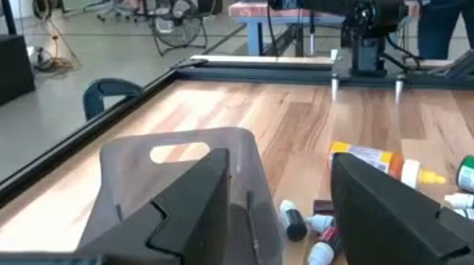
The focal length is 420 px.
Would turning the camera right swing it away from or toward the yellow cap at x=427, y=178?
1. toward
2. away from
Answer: 1.
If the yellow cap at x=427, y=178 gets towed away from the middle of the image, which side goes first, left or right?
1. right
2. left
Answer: 1.
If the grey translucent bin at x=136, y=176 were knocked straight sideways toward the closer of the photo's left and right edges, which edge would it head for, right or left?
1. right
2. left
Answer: 2.
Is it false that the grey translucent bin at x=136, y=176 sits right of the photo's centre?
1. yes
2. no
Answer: 1.
